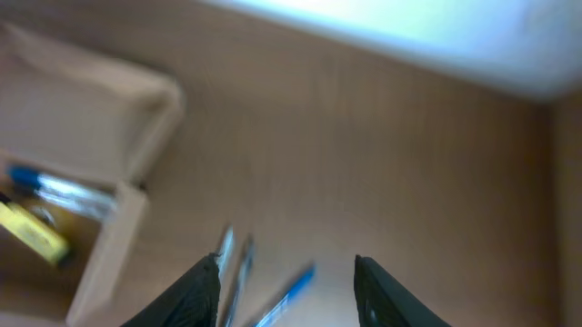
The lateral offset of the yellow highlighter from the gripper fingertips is 0.302 m to the left.
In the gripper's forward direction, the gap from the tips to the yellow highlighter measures 0.196 m.
